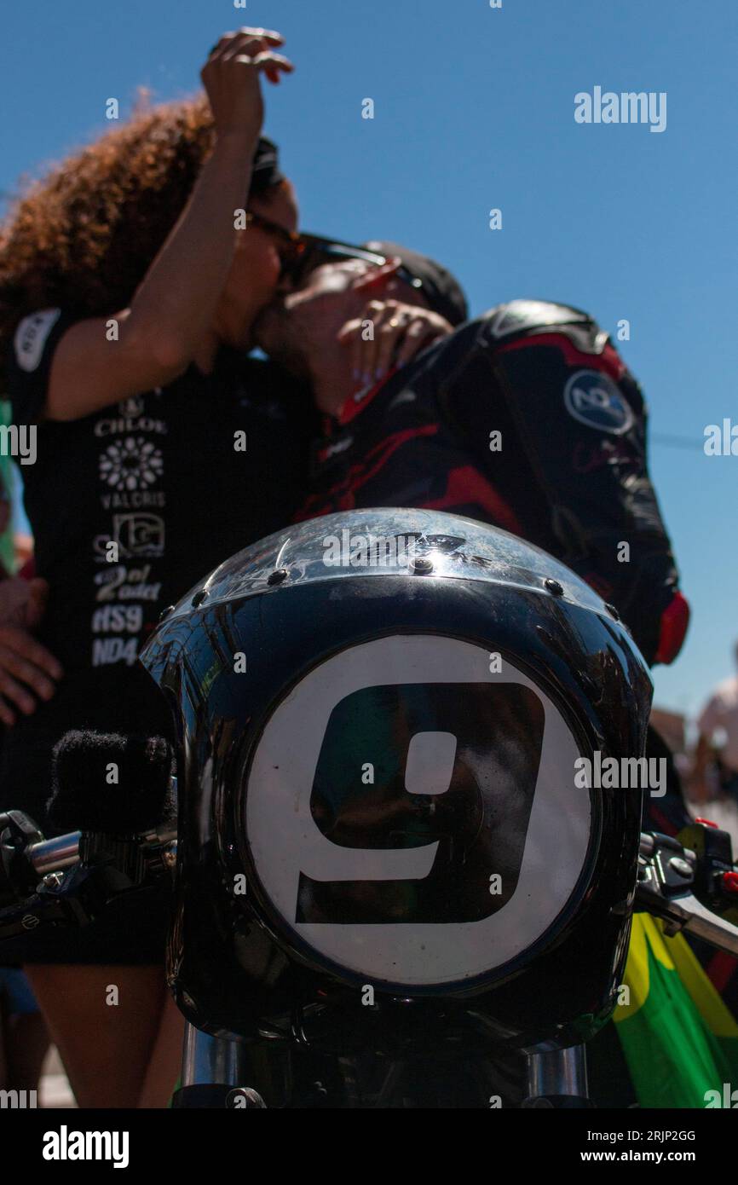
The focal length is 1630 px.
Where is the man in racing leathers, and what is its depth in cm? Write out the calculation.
Position in the image: (489, 433)
Edges: (281, 300), (683, 604)
Apparent size = √((683 - 281)² + (604 - 300)²) = 504 px
True size ≈ 52.0 cm
Distance from the camera = focal length · true size / apparent size = 1630 · 52.0 / 504 = 168.2 cm
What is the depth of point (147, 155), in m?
1.967
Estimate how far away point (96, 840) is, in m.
1.163
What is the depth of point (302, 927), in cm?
107.7
